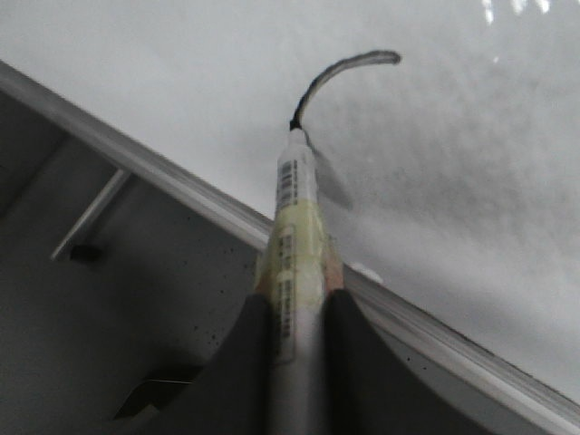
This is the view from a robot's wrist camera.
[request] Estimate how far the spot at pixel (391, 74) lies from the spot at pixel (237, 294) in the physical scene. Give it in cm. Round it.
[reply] ~98 centimeters.
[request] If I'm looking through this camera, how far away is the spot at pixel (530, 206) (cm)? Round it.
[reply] ~15 centimeters.
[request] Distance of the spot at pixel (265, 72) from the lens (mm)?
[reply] ~174 millimeters.
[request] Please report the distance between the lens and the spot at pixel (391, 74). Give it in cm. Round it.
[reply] ~15 centimeters.
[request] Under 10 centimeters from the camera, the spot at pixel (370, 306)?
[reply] No.
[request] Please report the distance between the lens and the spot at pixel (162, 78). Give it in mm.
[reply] ~203 millimeters.
